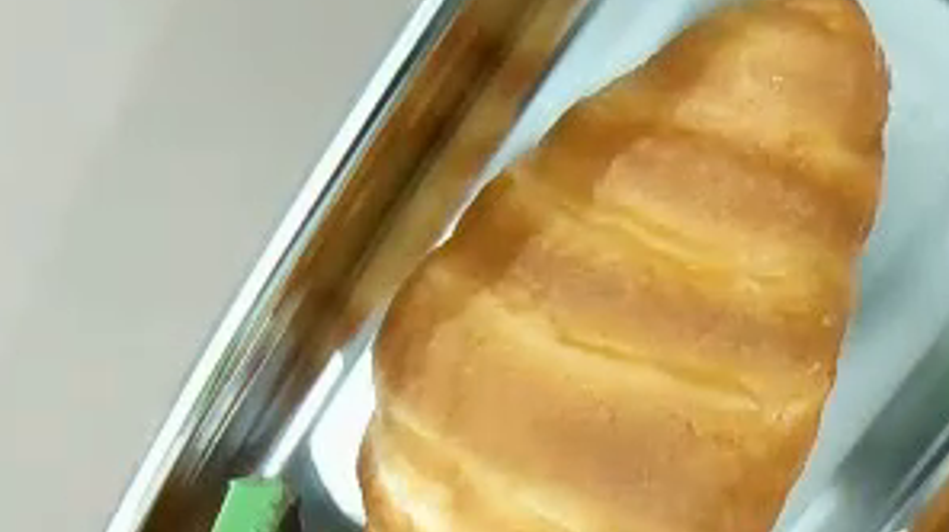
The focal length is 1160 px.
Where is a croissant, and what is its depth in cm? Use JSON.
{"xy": [607, 363], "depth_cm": 15.7}
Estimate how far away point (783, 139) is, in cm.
16.1
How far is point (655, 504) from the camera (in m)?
0.157
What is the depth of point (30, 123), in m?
0.195
